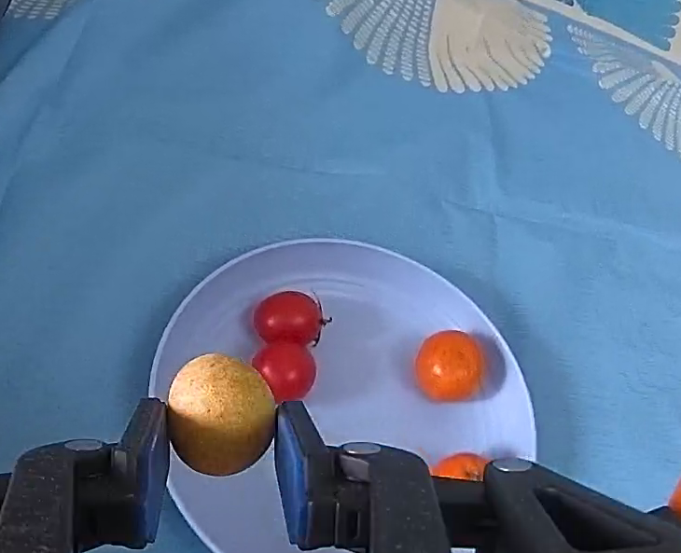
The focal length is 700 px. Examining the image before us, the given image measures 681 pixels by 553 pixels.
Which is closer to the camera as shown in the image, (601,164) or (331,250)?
(331,250)

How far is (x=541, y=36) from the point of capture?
0.589m

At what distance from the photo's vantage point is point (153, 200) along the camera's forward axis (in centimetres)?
38.5

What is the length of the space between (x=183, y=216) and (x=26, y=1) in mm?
231

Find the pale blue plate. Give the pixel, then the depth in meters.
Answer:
[367,274], 0.385 meters

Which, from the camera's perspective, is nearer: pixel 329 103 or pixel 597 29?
pixel 329 103

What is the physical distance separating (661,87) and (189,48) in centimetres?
44.4

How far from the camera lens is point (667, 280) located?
0.476m

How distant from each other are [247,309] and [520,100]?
307mm

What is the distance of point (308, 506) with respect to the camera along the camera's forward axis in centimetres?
10.1

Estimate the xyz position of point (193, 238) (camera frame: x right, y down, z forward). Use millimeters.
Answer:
(-81, -21, 379)

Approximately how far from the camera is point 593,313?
0.438m

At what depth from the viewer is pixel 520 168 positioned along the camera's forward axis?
1.611 ft

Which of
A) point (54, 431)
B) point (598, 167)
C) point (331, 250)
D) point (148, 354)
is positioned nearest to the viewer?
point (54, 431)

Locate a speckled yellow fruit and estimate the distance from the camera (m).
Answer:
(222, 414), 0.129 m

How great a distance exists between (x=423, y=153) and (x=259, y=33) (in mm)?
145

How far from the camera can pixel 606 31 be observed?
0.624m

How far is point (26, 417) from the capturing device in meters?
0.298

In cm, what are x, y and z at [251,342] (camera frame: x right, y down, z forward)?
(-4.5, 3.4, 34.8)
